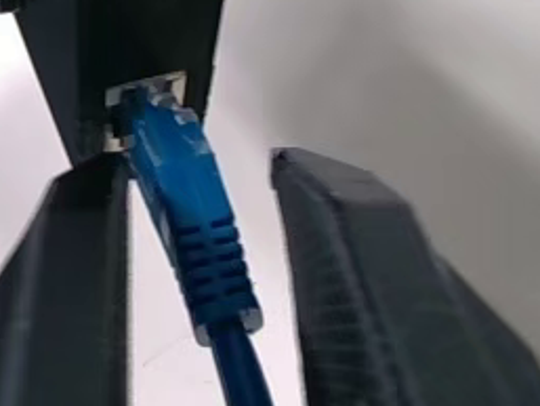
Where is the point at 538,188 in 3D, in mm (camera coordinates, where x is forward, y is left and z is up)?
(209, -62, 4)

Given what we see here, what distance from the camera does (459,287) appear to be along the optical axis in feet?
0.245

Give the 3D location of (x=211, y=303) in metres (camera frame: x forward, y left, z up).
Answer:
(0.097, 0.007, -0.011)

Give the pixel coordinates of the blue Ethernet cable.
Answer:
[185, 198]

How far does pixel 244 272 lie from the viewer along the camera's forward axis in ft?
0.321

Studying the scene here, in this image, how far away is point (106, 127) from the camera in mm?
113

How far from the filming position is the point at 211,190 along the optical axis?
0.317 feet

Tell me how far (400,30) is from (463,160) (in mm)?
53

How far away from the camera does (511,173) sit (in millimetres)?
215

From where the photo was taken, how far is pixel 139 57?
4.18 inches

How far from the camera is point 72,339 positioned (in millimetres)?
65

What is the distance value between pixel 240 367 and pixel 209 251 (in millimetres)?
13

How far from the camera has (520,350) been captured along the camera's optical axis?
71 mm
